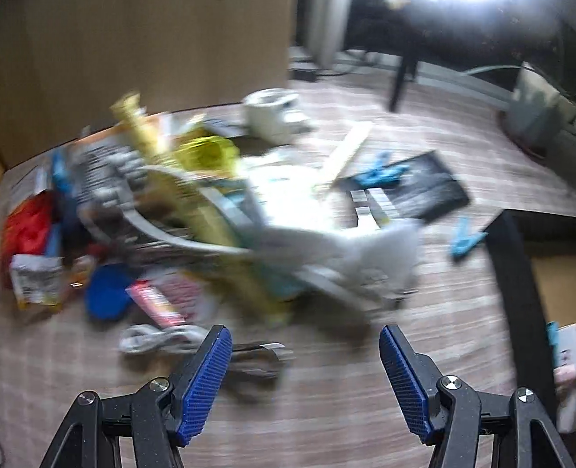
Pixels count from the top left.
### Please report the distance between the lens and the spot at pixel (166,105).
Approx. 12.4 in.

### Checking: how far is the spot at pixel (130,325) from my camera right now?
Approx. 7.9 in.

### Is it more than 9.9 in from the camera to the spot at pixel (250,437)?
No.

### The spot at pixel (439,362) is how far from the camera?
Approx. 6.9 in.

### is the camera less than 10 in away from the spot at pixel (395,448)
Yes.

### Need depth of the spot at pixel (239,350) from the camera.
Approx. 6.8 in.

